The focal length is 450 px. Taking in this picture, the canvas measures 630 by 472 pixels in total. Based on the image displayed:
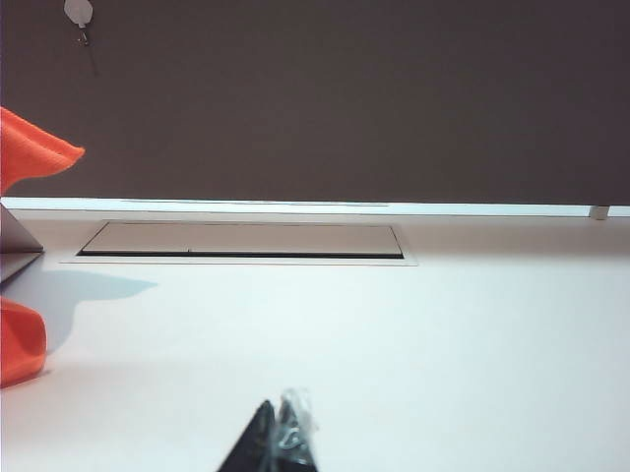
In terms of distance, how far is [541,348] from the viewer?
0.386 meters

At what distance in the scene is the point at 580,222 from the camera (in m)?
0.646

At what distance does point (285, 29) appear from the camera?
0.524 m

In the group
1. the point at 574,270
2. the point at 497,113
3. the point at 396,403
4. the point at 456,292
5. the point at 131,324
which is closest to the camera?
the point at 396,403

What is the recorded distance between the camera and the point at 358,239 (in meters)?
0.569

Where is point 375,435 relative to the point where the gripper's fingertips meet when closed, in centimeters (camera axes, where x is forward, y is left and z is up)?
(20.1, -4.5, -9.5)

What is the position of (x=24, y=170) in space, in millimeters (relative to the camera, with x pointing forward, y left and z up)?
(326, 215, 46)

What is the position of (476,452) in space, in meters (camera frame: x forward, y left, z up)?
(0.287, -0.100, -0.139)

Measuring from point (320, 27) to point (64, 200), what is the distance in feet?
1.341

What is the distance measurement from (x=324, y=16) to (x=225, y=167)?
22.3cm

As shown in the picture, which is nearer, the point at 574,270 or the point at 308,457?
the point at 308,457

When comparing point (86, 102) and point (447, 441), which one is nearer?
point (447, 441)

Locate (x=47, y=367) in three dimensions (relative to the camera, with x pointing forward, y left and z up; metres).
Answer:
(0.346, 0.210, -0.102)

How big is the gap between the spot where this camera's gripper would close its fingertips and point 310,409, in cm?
23.5

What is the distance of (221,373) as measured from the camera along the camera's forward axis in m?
0.345

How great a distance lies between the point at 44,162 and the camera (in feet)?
1.079

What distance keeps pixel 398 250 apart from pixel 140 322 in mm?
301

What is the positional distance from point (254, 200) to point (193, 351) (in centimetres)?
29.1

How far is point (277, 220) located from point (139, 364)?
0.299 meters

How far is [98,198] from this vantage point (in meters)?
0.612

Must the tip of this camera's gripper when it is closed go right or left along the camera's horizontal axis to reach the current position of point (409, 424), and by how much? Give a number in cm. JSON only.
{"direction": "right", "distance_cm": 6.9}

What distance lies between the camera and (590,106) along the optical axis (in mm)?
575

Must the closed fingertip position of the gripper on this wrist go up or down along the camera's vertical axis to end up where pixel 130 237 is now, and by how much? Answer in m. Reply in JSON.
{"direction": "up", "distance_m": 0.034}

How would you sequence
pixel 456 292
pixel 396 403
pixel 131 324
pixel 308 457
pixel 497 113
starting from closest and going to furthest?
pixel 308 457 < pixel 396 403 < pixel 131 324 < pixel 456 292 < pixel 497 113

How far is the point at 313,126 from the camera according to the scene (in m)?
0.575

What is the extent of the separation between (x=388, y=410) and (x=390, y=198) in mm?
357

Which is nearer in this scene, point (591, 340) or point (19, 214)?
point (591, 340)
